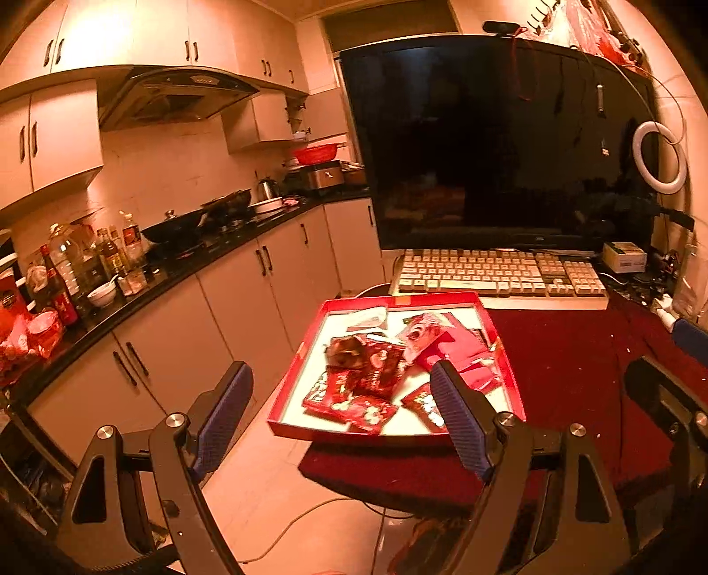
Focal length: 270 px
In this picture, how far from the camera is pixel (x=166, y=304)?
751 mm.
what is distance of pixel (x=135, y=141) to the camera
960 mm.
When you look at this picture and think about how far things are from the camera, which would you say is nearer, pixel (x=535, y=235) or pixel (x=533, y=482)?
Pixel (x=533, y=482).
Please report the distance between the lens and pixel (x=256, y=254).
1188 mm.
Identify the one closer to the camera: pixel (x=353, y=164) or pixel (x=361, y=336).
Pixel (x=361, y=336).
how far is it pixel (x=535, y=235) to pixel (x=135, y=141)
1690 mm.
Roughly how far is pixel (x=361, y=336) from pixel (x=533, y=482) in the actual scene?
254 mm.
